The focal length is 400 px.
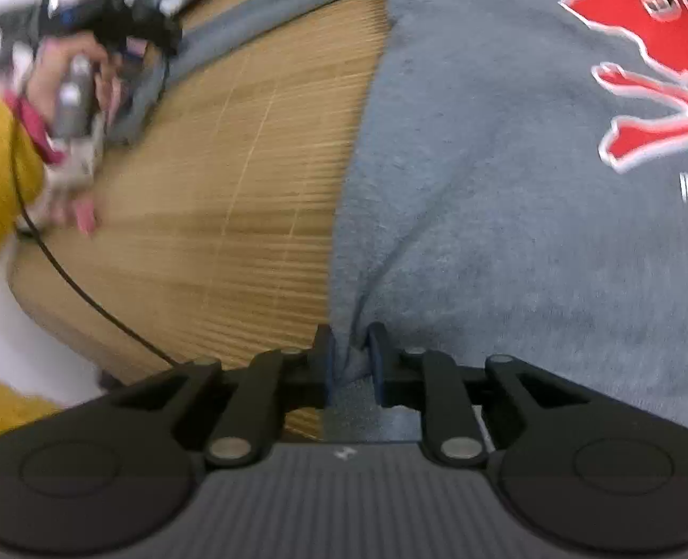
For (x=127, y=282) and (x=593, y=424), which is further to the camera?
(x=127, y=282)

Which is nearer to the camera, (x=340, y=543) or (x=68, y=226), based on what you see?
(x=340, y=543)

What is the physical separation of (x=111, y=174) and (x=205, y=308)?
29.7 cm

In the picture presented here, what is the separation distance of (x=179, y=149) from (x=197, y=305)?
174mm

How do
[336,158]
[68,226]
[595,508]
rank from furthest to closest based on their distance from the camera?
[68,226], [336,158], [595,508]

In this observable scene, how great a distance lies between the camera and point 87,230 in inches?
14.30

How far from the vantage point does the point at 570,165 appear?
0.144 m

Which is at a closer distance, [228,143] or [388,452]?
[388,452]

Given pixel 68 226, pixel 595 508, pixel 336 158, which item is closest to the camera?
pixel 595 508

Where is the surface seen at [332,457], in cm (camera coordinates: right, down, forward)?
(-0.2, 2.9, 6.0)

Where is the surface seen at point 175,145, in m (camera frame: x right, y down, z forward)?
(-0.155, -0.123, 0.325)

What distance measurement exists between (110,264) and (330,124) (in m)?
0.228

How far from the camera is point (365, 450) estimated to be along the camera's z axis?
6.2 centimetres

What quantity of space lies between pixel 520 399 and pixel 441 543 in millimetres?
42

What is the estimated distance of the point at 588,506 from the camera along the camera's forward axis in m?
0.043

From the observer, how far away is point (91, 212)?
1.213 feet

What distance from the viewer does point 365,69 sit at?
9.06 inches

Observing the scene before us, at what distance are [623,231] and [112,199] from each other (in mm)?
433

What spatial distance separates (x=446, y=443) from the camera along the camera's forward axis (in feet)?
0.205

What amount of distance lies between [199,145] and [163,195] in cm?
5.1

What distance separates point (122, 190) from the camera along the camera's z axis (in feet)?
1.164

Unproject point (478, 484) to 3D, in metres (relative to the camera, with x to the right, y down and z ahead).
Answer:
(0.020, 0.031, 0.052)

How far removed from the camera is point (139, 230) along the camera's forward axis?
0.298m
